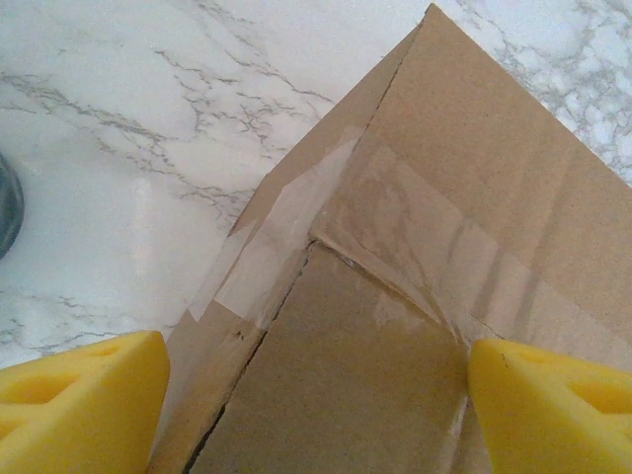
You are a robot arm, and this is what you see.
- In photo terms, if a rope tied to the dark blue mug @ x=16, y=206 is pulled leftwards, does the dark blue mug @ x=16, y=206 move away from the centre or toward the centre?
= away from the centre
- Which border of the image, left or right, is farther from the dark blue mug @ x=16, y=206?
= right
